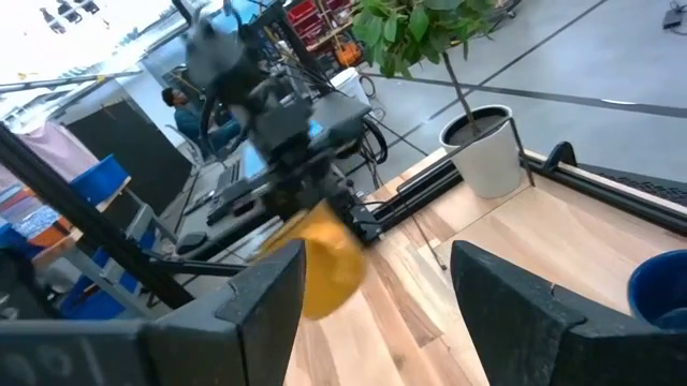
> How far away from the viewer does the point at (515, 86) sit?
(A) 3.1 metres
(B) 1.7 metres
(A)
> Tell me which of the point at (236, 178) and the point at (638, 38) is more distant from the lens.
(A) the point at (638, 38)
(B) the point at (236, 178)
(A)
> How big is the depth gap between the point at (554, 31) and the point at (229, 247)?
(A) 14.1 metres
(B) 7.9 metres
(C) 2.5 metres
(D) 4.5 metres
(C)
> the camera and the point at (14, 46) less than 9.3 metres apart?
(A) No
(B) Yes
(B)
